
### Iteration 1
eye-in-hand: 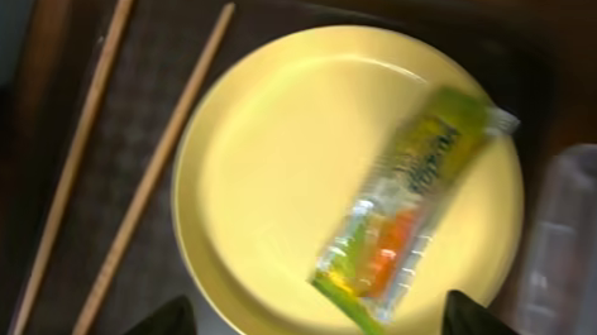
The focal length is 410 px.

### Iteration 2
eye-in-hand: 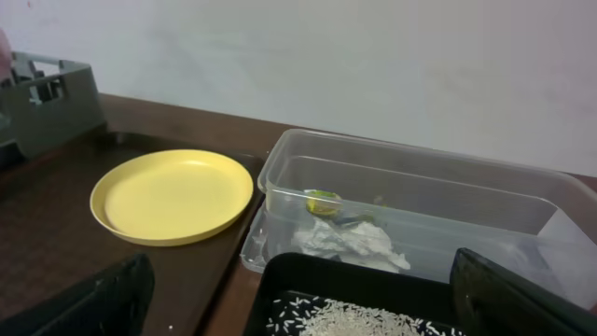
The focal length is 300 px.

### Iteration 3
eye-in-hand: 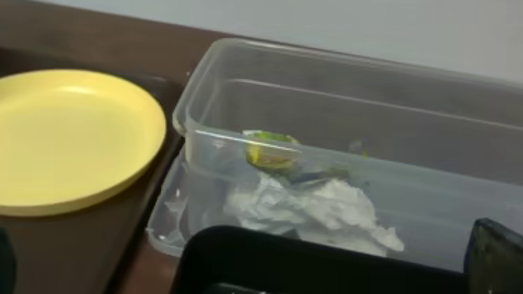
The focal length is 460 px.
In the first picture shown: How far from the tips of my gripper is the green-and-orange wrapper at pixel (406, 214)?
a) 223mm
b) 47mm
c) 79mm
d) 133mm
d)
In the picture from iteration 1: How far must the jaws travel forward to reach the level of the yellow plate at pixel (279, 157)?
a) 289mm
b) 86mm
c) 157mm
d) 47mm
c)
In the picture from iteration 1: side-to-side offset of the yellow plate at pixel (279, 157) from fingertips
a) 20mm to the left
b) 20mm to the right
a)
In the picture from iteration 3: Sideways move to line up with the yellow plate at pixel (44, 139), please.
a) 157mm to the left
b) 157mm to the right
a)
